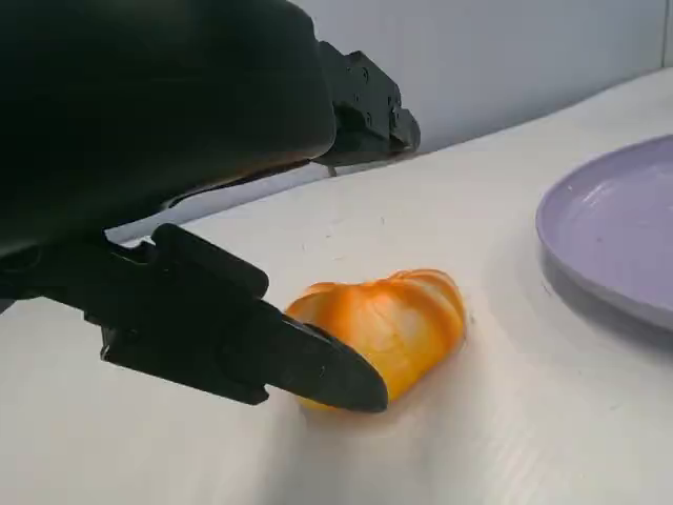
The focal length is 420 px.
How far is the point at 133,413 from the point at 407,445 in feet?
0.635

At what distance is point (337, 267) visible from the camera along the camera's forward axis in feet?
1.203

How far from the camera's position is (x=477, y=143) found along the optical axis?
525 millimetres

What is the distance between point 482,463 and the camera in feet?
0.571

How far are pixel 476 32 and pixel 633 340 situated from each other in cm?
38.7

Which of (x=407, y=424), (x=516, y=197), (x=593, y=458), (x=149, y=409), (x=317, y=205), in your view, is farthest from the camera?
(x=317, y=205)

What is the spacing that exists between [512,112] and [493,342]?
37.7 cm

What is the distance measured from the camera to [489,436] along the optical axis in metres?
0.184

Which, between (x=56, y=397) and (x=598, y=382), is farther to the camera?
(x=56, y=397)

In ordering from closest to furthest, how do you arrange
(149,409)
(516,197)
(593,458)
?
1. (593,458)
2. (149,409)
3. (516,197)

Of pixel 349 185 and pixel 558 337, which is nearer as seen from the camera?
pixel 558 337

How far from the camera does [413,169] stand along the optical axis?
1.704 ft

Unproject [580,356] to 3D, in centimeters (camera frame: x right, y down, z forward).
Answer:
(11.9, 5.1, 20.4)

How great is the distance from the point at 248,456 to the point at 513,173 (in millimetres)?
352

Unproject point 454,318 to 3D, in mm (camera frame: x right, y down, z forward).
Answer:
(59, 34, 217)

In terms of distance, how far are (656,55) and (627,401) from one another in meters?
0.491

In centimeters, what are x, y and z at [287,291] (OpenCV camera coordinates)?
(-4.7, 3.2, 35.6)

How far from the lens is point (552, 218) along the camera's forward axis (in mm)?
288

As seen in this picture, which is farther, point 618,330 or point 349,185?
point 349,185

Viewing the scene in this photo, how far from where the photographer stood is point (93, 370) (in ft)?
1.140

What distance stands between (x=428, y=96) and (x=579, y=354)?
0.375m

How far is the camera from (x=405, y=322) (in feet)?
0.663

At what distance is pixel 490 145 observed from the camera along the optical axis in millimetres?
503
